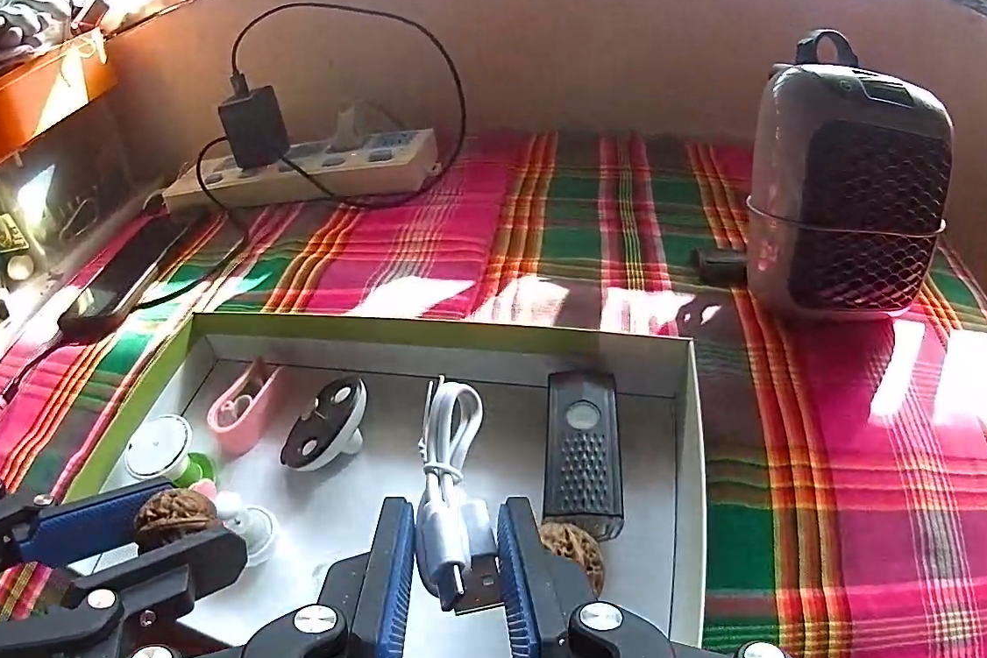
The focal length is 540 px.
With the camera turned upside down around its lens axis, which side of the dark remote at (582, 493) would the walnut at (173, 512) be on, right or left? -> right
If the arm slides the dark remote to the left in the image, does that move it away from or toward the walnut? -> toward
